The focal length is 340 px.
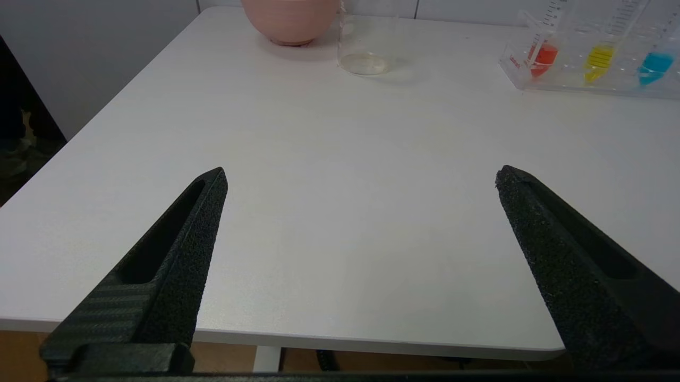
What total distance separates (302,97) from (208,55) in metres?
0.170

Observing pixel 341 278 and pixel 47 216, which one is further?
pixel 47 216

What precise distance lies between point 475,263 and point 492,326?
0.155ft

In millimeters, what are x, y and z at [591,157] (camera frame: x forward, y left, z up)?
(350, -263, 32)

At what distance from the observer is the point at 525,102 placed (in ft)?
1.385

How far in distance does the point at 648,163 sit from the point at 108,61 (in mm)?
926

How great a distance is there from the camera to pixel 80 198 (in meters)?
0.282

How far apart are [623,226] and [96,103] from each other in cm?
99.3

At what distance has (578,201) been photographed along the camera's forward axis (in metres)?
0.304

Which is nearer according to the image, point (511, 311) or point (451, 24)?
point (511, 311)

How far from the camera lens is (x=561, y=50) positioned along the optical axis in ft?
1.496

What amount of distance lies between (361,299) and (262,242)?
0.085 m

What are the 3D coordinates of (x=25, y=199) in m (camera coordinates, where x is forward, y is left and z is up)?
(0.278, 0.254, -0.009)

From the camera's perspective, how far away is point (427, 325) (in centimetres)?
21.6

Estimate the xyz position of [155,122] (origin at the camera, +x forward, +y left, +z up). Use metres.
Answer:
(0.360, 0.191, 0.069)

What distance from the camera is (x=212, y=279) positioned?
0.233m

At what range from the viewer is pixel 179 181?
30.0 cm

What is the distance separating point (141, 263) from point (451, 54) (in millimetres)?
524

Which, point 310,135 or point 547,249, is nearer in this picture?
point 547,249

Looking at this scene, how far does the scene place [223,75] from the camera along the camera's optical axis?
43.8 centimetres

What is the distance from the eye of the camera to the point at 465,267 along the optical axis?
24.9 centimetres

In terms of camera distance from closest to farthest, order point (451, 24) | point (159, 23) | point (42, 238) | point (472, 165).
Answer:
point (42, 238) < point (472, 165) < point (451, 24) < point (159, 23)

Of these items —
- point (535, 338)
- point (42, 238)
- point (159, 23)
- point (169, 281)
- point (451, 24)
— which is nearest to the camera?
point (169, 281)
